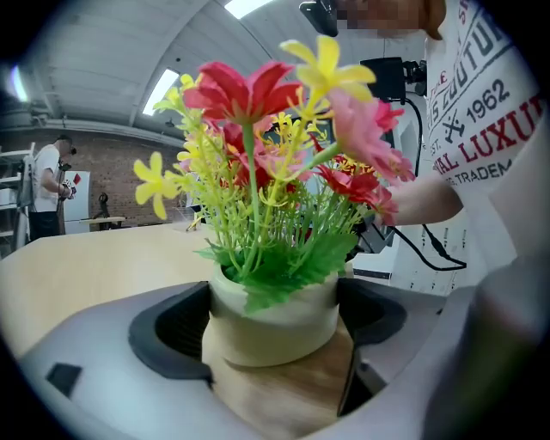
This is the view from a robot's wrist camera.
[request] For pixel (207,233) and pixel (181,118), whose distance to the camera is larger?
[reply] Pixel (181,118) is farther.
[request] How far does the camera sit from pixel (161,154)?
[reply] Roughly 2.59 m.
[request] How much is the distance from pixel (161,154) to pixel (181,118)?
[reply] Around 1.13 m.
